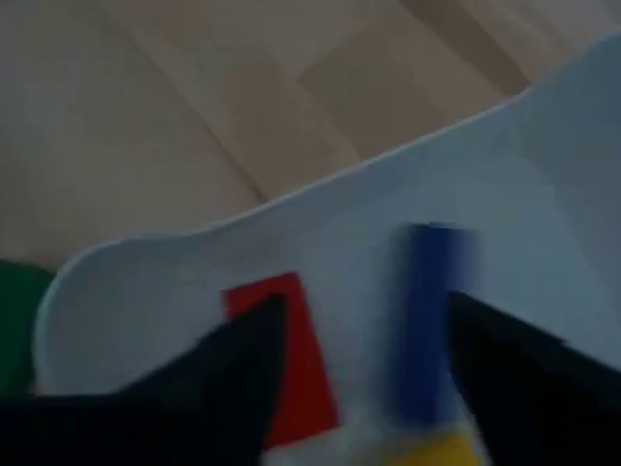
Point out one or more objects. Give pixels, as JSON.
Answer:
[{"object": "red bar", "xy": [305, 368]}, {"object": "yellow block", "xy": [430, 451]}]

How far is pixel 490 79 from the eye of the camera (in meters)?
0.200

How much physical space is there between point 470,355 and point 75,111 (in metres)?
0.190

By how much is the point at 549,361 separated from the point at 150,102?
0.609 ft

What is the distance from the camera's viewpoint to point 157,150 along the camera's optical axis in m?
0.188

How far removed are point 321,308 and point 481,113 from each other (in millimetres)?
119

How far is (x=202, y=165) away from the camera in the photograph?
0.188 meters

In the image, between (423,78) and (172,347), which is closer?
(172,347)

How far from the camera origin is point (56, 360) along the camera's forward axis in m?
0.102

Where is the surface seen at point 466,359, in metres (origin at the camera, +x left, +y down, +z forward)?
(-0.035, 0.028, 0.091)

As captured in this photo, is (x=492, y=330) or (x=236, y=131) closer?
(x=492, y=330)

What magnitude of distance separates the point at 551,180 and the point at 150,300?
0.609ft

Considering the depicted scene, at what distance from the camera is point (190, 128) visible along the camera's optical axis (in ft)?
0.625

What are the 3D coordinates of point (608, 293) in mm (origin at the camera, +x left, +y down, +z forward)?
(-133, 27, 180)

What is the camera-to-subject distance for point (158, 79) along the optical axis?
0.194m

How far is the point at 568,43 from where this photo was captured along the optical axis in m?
0.205

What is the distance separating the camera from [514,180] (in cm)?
19.1
